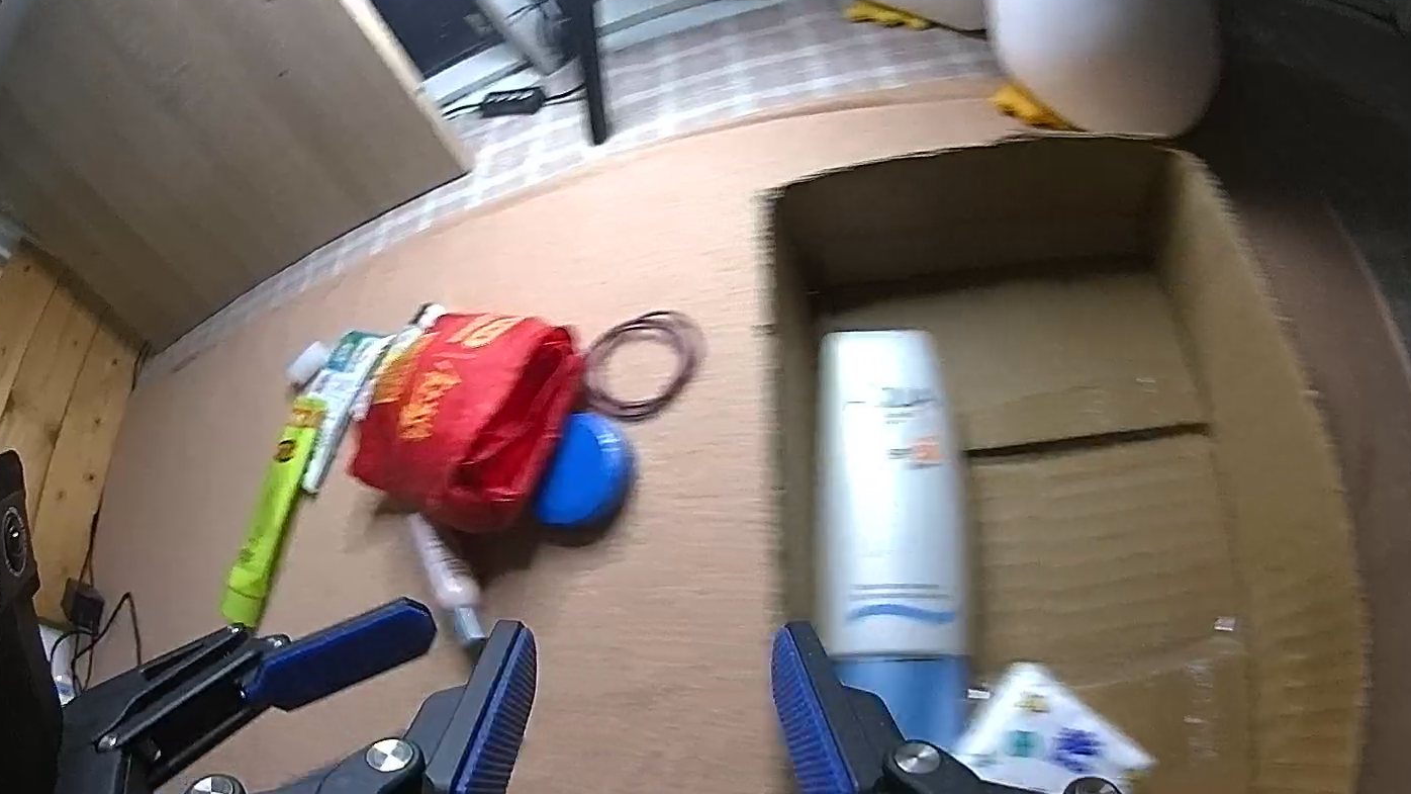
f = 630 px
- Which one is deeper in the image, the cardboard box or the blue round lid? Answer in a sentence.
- Measured from the camera, the farther of the blue round lid and the cardboard box is the blue round lid.
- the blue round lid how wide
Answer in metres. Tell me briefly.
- The blue round lid has a width of 0.03 meters.
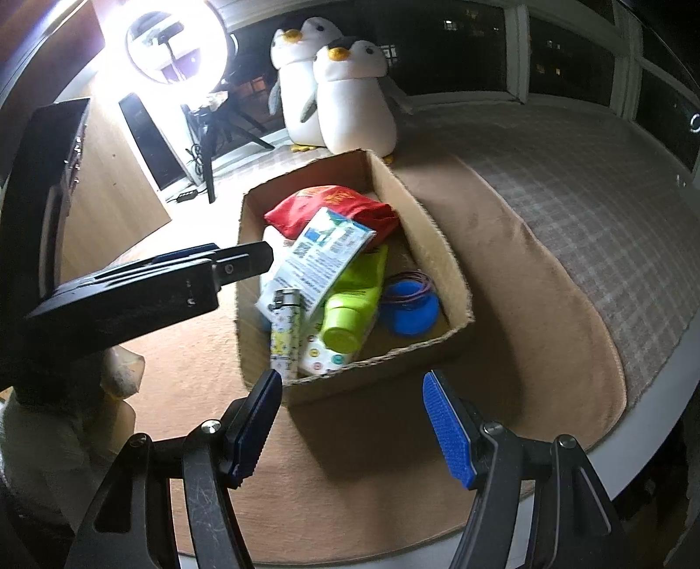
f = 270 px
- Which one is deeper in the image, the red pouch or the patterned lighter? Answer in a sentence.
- Measured from the camera, the farther of the patterned lighter and the red pouch is the red pouch.
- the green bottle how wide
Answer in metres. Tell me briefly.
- The green bottle has a width of 0.04 meters.
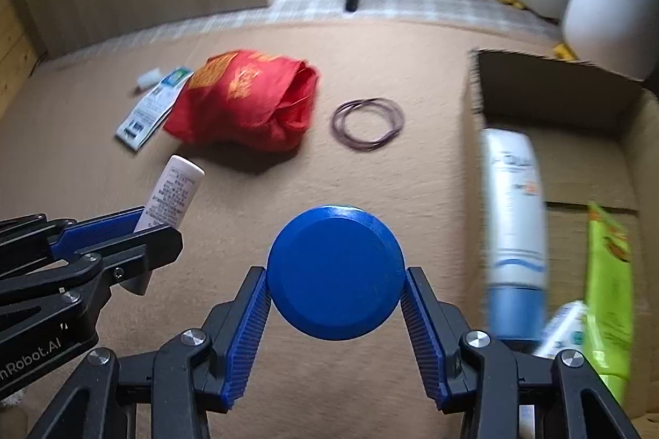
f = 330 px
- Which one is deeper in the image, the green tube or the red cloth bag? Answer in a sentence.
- Measured from the camera, the farther of the red cloth bag and the green tube is the red cloth bag.
